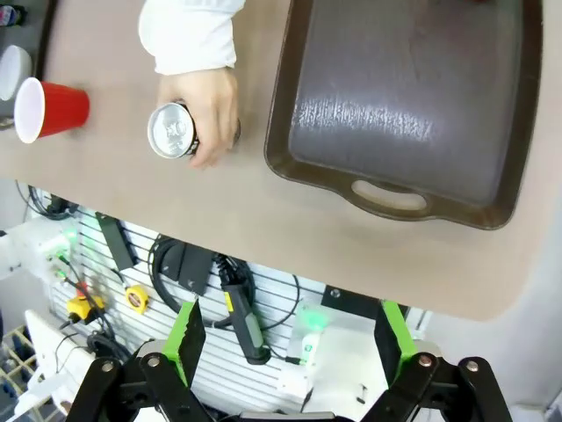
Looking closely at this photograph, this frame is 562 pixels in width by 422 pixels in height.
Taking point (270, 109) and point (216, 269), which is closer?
point (270, 109)

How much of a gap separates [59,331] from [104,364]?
3.261 ft

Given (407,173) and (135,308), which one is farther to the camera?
(135,308)

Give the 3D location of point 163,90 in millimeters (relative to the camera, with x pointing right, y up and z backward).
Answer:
(-120, 125, -282)

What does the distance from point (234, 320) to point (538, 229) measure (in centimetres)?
51.9

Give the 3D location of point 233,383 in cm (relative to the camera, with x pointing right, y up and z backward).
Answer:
(-12.5, -39.6, -68.7)

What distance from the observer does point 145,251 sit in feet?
2.159

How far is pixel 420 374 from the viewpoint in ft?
0.295

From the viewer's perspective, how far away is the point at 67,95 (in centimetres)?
37.8

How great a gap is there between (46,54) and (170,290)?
56.8 cm

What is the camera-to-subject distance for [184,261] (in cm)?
61.1

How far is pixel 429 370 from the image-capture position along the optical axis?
0.299ft

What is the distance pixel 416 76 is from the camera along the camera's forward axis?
0.991ft

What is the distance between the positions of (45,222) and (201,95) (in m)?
0.693

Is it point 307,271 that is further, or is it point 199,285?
point 199,285

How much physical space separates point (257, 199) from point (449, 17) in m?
0.317

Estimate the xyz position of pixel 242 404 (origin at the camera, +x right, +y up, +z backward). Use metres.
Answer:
(-0.105, -0.461, -0.693)

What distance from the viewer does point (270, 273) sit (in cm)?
58.1

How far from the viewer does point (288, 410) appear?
0.653 m

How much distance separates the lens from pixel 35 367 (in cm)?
217.2

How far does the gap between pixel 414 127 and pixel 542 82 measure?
0.177 metres

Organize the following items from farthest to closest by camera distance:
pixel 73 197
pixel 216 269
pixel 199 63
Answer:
pixel 216 269
pixel 73 197
pixel 199 63

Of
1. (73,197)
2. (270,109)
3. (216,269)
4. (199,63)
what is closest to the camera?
(199,63)
